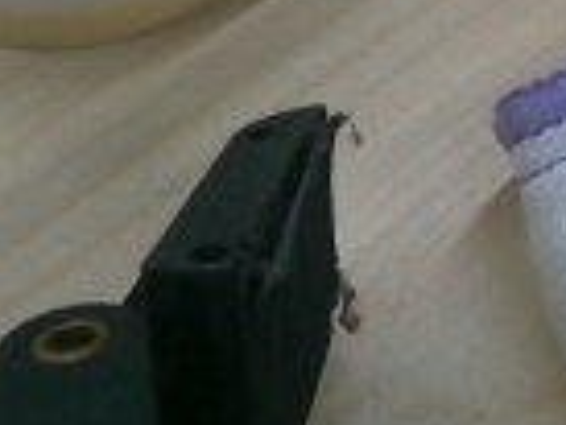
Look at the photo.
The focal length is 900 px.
Work out how far the point at (398, 72) is from the camera's viewpoint. Use mm. Roughly is fine. ~139 millimetres.
Distance of the point at (439, 113) from the lens? Use mm. Roughly is fine. ~136 millimetres.
depth of the point at (10, 146)
Use mm. Roughly is fine. ~138 millimetres.
Tell me how far it is between the point at (10, 146) and the point at (357, 216). Use mm. Roughly is fine. ~50 millimetres.
How far is the point at (398, 72) located from the point at (134, 35)? Use mm. Roughly is fine. ~41 millimetres.
Work out how far the point at (481, 187) is from the camera's viewpoint. Use mm. Roughly is fine. ~130 millimetres.
Give me the range from the camera to the point at (30, 233). Use mm. Roughly is fine. ~132 millimetres.
Find the distance between the point at (30, 233) and the point at (439, 113). Use mm. Roughly is fine. ~60 millimetres.
